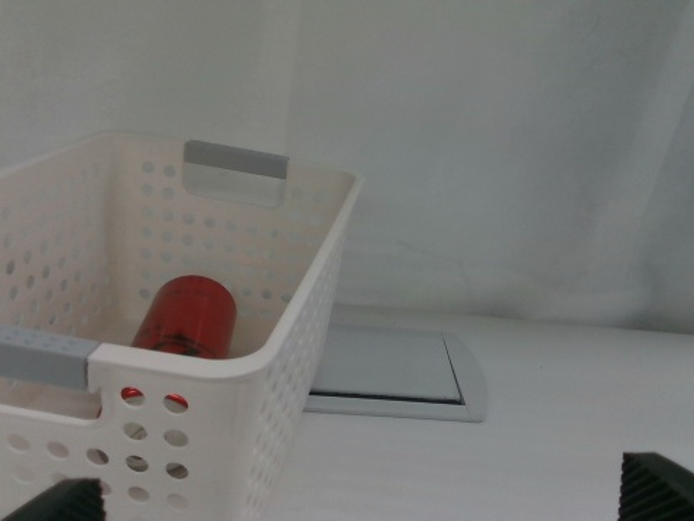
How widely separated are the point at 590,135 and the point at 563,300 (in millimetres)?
159

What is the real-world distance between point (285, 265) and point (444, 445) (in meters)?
0.17

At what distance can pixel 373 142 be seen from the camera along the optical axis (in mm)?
514

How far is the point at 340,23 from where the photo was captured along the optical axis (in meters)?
0.47

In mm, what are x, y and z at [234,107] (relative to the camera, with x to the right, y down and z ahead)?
(-83, -114, 499)

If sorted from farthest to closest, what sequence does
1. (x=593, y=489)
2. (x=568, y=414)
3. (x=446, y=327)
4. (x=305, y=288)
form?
(x=446, y=327)
(x=568, y=414)
(x=593, y=489)
(x=305, y=288)

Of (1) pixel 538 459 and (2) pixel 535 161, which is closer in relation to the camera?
(1) pixel 538 459

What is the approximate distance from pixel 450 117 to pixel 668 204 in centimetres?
21.3

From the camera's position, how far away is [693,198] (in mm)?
550

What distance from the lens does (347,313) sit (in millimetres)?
537

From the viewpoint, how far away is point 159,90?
1.621 feet

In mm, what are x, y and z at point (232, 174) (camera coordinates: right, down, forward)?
(-81, -61, 475)

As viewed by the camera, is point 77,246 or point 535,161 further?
point 535,161

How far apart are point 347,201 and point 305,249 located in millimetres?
99

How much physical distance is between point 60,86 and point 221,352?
0.788 ft

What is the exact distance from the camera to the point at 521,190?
1.773 ft

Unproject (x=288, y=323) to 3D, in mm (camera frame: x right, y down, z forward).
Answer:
(-23, 24, 256)

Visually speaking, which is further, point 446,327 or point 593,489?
point 446,327

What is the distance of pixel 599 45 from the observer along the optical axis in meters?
0.48

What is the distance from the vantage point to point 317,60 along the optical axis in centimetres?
48.3

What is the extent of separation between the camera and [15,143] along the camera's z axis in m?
0.52

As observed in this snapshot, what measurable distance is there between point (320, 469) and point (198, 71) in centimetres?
29.4

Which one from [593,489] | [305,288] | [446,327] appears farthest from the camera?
[446,327]
